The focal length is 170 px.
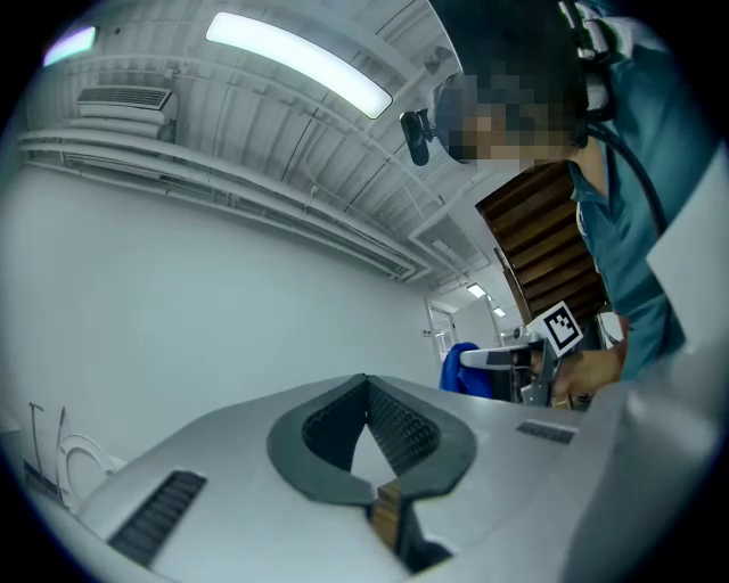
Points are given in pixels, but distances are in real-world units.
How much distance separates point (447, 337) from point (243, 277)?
3.286 meters

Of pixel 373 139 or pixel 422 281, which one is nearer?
pixel 373 139

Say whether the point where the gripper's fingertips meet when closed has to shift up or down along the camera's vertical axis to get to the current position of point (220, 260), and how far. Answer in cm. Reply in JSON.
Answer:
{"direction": "up", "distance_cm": 30.8}

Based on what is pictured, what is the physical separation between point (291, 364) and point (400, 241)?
1.924 meters

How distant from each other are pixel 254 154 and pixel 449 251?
7.654 feet

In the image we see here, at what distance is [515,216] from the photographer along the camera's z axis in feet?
4.631

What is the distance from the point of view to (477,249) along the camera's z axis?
6.688ft

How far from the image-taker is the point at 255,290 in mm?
1208

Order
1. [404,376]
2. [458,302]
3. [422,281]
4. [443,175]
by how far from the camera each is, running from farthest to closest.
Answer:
1. [458,302]
2. [422,281]
3. [404,376]
4. [443,175]

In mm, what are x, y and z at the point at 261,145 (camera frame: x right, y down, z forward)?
(-881, -1258, 1061)

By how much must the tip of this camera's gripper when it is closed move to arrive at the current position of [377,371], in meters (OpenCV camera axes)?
(0.114, 0.717, 1.462)

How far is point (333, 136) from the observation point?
1.100 m

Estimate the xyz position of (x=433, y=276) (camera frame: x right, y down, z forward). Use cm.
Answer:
(117.2, -28.0, 281.6)

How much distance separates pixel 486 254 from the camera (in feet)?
7.114

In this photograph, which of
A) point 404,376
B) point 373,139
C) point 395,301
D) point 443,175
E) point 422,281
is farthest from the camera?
point 422,281

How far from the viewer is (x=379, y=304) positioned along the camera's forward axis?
2003 mm

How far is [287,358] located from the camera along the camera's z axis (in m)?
1.151

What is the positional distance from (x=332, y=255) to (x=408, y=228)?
1.014 metres

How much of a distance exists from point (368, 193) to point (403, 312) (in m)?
1.500

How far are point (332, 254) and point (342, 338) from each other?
935 millimetres

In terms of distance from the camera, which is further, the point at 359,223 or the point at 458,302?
the point at 458,302

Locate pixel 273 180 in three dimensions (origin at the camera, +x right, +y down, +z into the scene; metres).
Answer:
(-0.688, -0.849, 1.076)

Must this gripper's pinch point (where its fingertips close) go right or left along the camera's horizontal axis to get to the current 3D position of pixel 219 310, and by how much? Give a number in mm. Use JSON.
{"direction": "left", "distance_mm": 1022}

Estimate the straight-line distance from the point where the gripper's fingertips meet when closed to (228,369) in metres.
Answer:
1.253

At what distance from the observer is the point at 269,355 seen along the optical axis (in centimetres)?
108.0

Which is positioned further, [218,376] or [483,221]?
[483,221]

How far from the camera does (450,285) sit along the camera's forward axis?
119.38 inches
